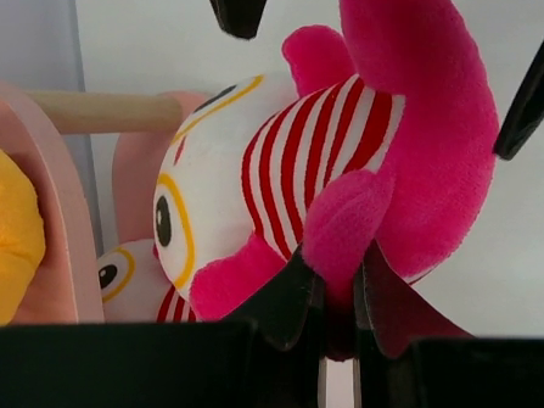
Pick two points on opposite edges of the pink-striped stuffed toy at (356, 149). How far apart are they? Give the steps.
Actual size ~ 13.0 cm
Edges: (194, 307), (471, 39)
Apparent size = sqrt((471 - 194)**2 + (307 - 39)**2) = 385 px
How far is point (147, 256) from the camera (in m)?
0.385
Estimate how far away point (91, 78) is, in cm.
49.9
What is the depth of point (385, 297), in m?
0.090
